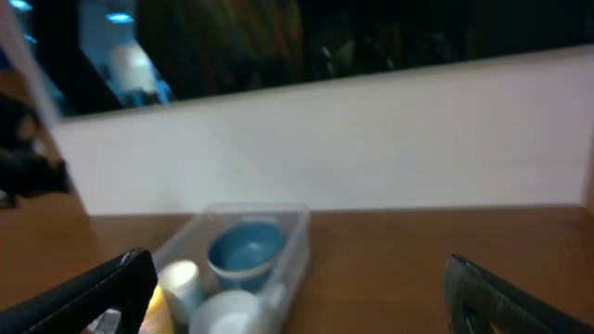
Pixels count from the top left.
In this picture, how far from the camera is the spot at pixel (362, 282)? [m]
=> about 0.633 meters
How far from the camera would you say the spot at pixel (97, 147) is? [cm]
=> about 104.9 centimeters
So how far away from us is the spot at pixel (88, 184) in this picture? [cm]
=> about 112.5 centimeters
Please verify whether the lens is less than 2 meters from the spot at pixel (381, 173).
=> yes
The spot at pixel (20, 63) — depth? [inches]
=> about 40.5 inches
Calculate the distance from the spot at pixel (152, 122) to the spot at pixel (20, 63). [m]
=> about 0.536 meters
